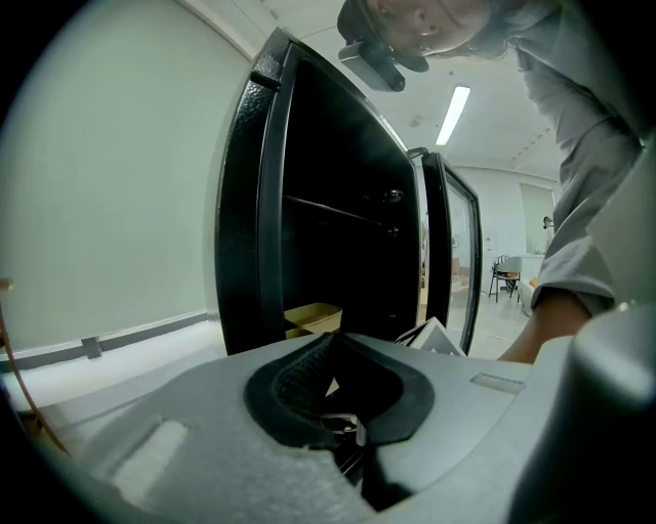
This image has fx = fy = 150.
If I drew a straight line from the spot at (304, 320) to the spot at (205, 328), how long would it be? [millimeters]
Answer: Around 749 mm.
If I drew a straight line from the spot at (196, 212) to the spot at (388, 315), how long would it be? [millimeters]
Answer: Around 1055 mm.
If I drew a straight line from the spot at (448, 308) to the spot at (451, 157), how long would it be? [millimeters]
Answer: Around 3867 mm.
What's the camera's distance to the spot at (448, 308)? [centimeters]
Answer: Around 29 cm.
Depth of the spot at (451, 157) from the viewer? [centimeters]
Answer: Around 238 cm.
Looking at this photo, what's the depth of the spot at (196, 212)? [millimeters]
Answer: Around 704 mm.
